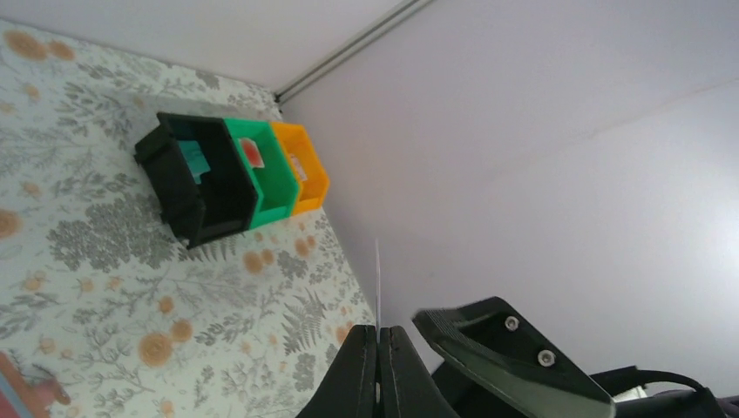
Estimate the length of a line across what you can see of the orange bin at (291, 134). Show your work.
Physical span ≈ 18.4 cm
Edges: (293, 124), (313, 209)
Apparent span = √((313 − 293)² + (209 − 124)²) = 87 px
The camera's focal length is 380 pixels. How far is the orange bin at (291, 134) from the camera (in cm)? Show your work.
Depth = focal length × physical span ÷ apparent span = 380 × 18.4 ÷ 87 = 80.4 cm
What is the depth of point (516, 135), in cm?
80.4
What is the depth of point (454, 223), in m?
0.877
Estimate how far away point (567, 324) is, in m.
0.816
